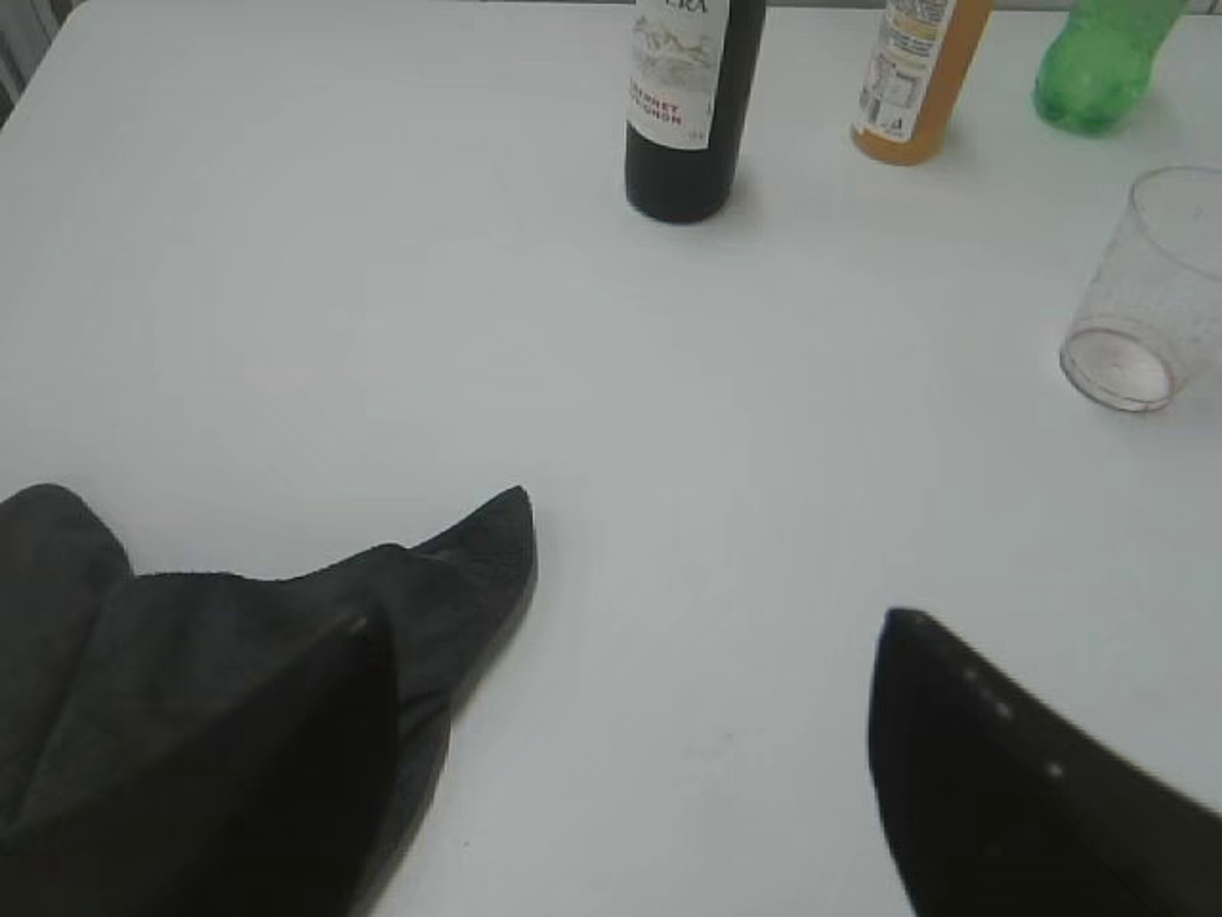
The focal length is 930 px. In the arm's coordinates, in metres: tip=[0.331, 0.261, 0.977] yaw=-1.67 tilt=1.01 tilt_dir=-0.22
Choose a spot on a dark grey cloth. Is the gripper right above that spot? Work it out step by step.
Dark grey cloth: at (212, 631)
Where the gripper would land: below the picture
Offset right in the picture ≈ -0.095 m
Offset up in the picture ≈ 0.080 m
Picture right, in the arm's axes = (cos(yaw), sin(yaw)) = (cos(-1.67), sin(-1.67)) = (-0.099, -0.995)
Picture up, in the arm's axes = (-sin(yaw), cos(yaw)) = (0.995, -0.099)
Move = offset right × picture right + offset up × picture up = -0.095 × (-0.099, -0.995) + 0.080 × (0.995, -0.099) = (0.089, 0.087) m
Goal = tip + move = (0.331, 0.261) + (0.089, 0.087) = (0.420, 0.348) m
Distance to move = √(0.089² + 0.087²) = 0.124 m
Lined up (within 0.02 m)? 0.124 ≥ 0.02, so no
